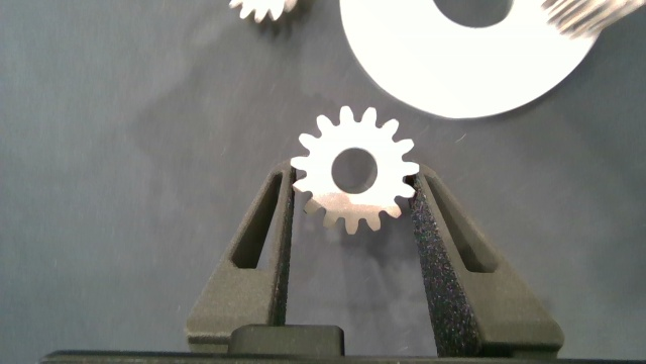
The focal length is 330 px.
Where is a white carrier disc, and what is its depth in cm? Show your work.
Pixel: (404, 61)
Edges: (357, 59), (582, 59)
Apparent size = 582 - 357 = 225 px
True size ≈ 12.2 cm
Distance = focal length × true size / apparent size = 330 × 12.2 / 225 = 17.9 cm
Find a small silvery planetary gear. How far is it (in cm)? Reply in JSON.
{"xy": [354, 169], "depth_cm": 18.8}
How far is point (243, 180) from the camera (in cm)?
19.0
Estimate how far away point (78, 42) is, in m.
0.19
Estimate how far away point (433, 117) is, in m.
0.19
